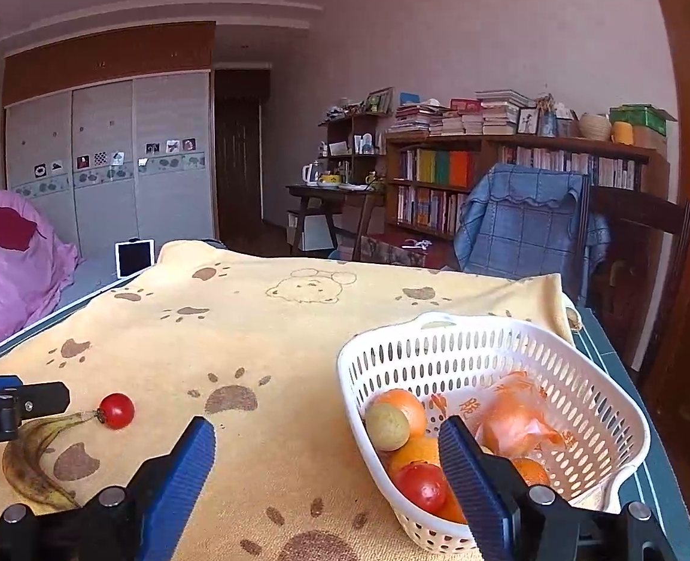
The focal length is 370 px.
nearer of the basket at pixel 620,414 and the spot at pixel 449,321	basket at pixel 620,414
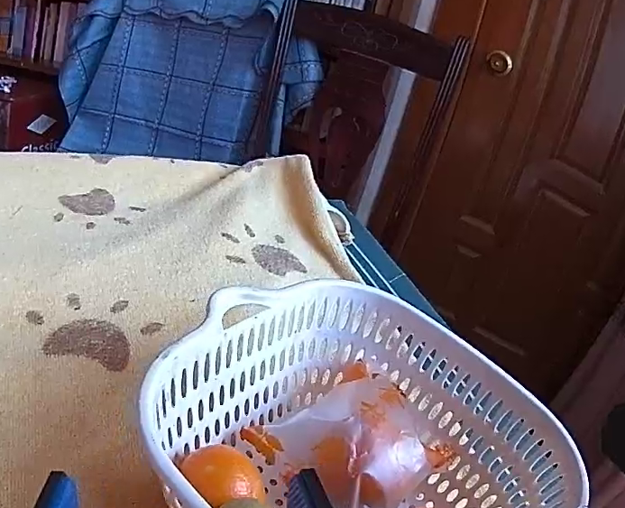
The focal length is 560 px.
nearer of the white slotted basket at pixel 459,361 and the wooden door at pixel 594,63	white slotted basket
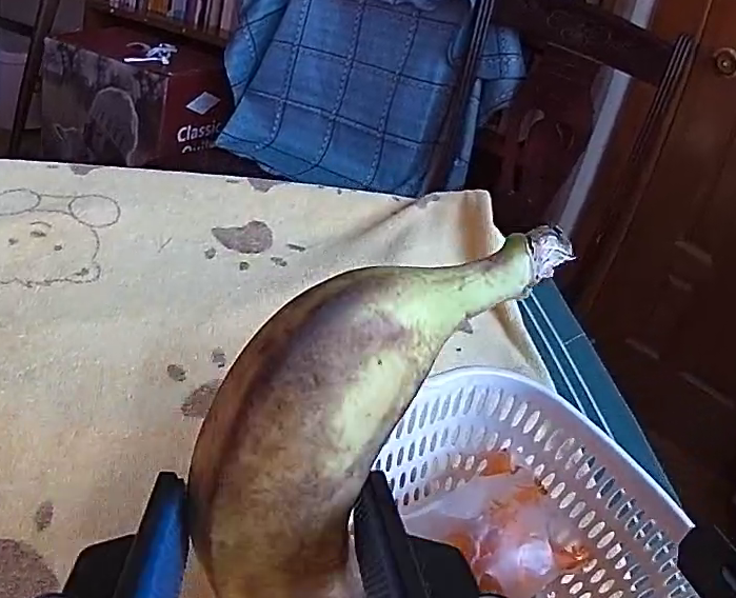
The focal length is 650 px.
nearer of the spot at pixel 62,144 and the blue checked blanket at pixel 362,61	blue checked blanket at pixel 362,61
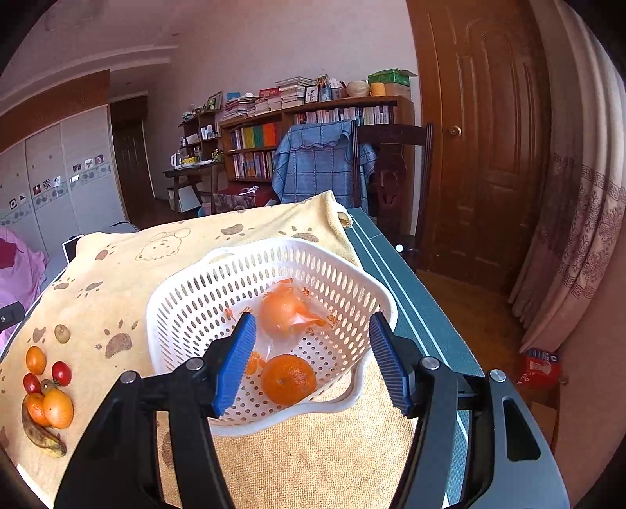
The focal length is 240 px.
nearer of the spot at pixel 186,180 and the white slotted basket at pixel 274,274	white slotted basket at pixel 274,274
